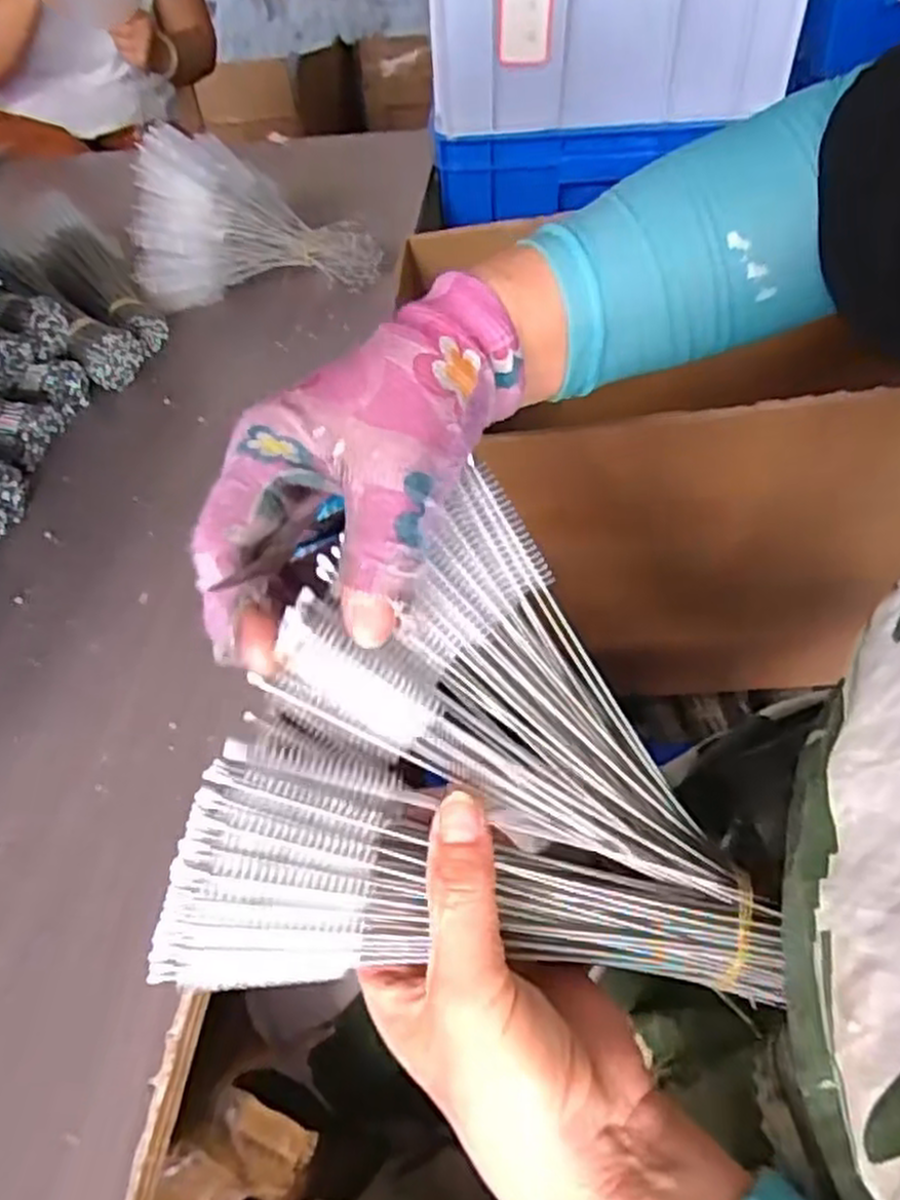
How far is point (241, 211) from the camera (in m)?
0.67
